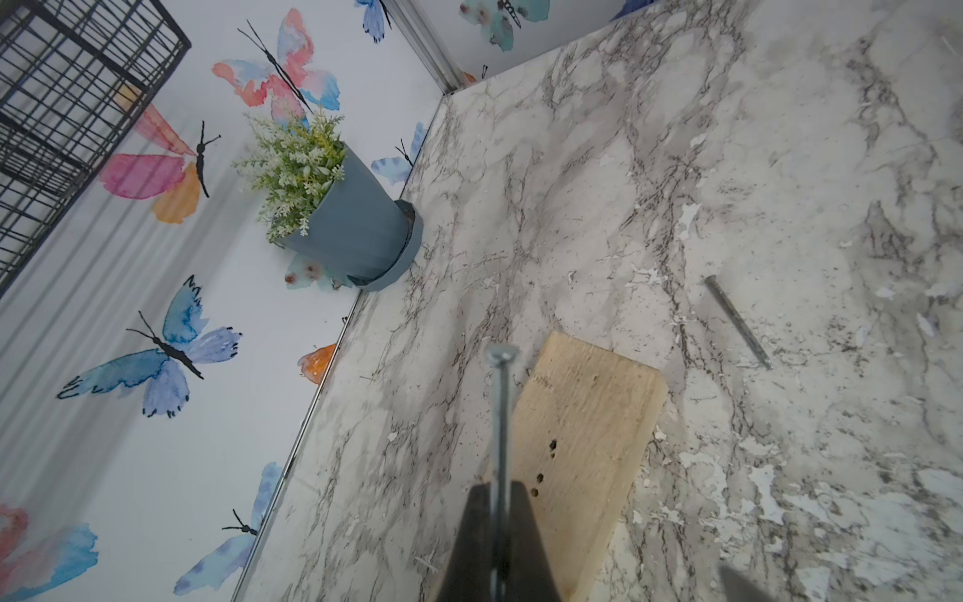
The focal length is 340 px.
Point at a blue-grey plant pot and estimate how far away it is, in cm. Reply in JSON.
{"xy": [349, 230], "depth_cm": 38.2}
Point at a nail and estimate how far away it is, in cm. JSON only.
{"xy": [502, 417], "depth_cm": 8.2}
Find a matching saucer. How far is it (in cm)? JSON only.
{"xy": [402, 261], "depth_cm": 43.1}
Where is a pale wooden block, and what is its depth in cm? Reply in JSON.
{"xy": [588, 417], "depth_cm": 21.8}
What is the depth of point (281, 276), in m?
0.44
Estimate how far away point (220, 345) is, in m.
0.40
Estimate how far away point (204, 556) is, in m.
0.39
